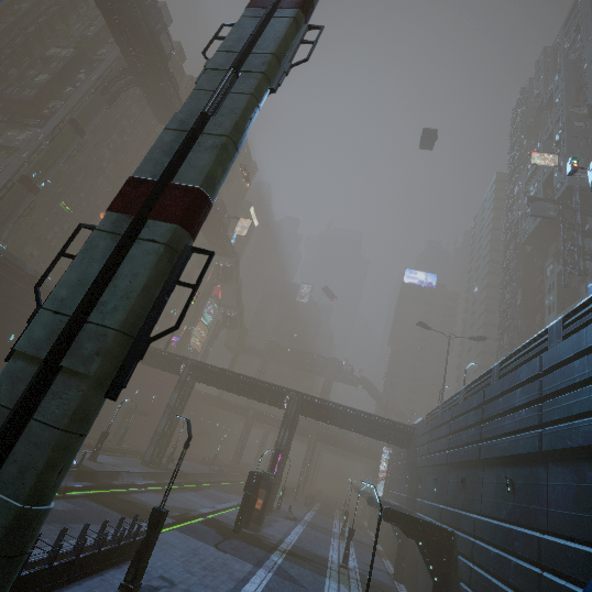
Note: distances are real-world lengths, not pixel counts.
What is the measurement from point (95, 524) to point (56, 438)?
19562mm

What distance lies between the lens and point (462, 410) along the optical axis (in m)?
22.0

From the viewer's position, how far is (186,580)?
48.3 feet

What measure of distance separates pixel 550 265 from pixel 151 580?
54380 millimetres

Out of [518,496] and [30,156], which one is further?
[30,156]

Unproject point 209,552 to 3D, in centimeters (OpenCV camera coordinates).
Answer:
(-458, 1349, 1896)

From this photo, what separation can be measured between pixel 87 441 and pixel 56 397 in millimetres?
42708

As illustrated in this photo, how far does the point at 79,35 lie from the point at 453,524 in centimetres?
6978

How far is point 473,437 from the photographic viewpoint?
19.1 m

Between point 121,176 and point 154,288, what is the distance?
2238 inches

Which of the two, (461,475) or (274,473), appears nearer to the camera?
(461,475)

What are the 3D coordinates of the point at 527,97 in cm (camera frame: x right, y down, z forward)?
(4562, -3935, 6905)

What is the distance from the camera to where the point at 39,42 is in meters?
50.6

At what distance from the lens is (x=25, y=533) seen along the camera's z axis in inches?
215

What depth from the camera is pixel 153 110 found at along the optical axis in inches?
1887

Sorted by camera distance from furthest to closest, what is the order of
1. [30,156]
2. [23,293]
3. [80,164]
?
[80,164] > [30,156] > [23,293]

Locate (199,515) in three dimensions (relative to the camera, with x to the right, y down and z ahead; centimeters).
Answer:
(-759, 1712, 2807)

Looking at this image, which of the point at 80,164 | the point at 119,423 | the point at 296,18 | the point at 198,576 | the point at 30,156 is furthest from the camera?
the point at 119,423

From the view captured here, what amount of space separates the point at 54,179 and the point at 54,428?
51879 mm

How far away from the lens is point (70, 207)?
47403 millimetres

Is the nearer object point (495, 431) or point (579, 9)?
point (495, 431)

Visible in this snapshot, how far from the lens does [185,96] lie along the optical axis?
64.6 m

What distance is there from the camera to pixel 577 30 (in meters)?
55.7
